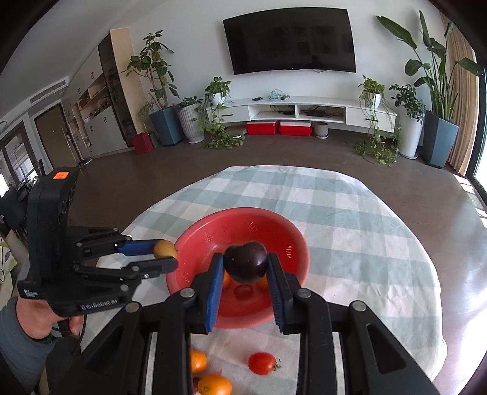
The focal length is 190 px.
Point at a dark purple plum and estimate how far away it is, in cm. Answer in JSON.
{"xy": [246, 261], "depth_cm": 11.0}
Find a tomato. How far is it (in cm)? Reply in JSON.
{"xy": [262, 363], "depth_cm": 15.6}
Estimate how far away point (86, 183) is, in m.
2.345
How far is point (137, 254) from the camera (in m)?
0.191
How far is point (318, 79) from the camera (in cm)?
151.2
